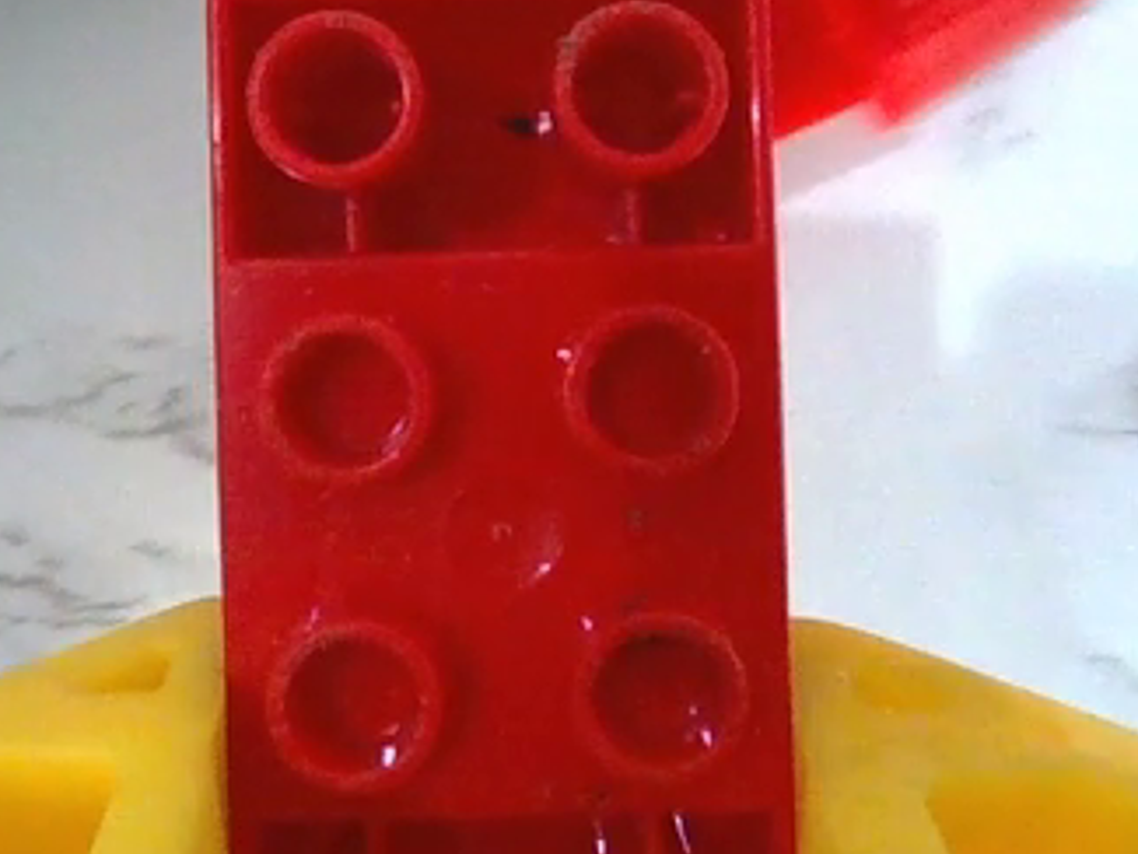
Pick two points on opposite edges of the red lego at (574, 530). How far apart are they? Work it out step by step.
Physical size ≈ 3.0 cm
Edges: (221, 537), (781, 526)
Size in pixels = √((781 − 221)² + (537 − 526)²) = 560 px
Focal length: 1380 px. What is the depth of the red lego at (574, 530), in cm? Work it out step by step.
Distance = focal length × physical size ÷ size in pixels = 1380 × 3.0 ÷ 560 = 7.4 cm
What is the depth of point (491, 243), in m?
0.078
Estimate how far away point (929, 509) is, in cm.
16.6
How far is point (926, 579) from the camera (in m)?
0.165
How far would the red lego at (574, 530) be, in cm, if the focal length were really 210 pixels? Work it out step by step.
Distance = focal length × physical size ÷ size in pixels = 210 × 3.0 ÷ 560 = 1.1 cm
